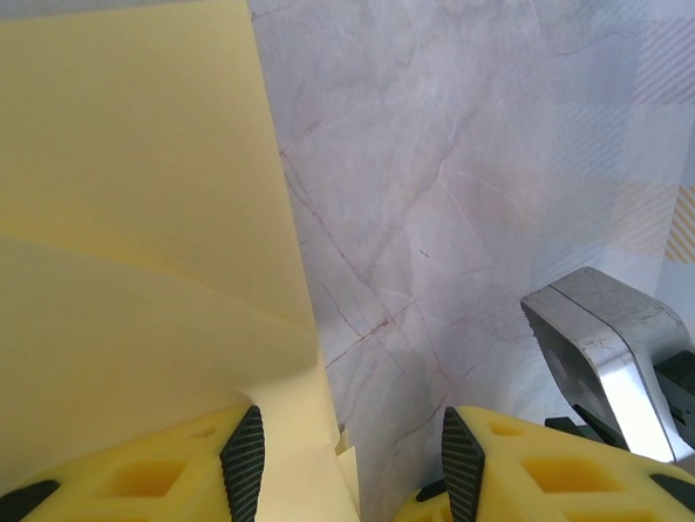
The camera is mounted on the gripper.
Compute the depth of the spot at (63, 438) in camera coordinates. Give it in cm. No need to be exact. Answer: 7 centimeters
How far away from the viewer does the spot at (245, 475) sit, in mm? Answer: 81 millimeters
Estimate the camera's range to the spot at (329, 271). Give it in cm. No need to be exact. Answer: 10 centimeters
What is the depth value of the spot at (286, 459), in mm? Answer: 107 millimeters
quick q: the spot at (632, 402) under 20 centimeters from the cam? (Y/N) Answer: Y
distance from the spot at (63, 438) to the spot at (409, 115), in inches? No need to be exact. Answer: 4 inches
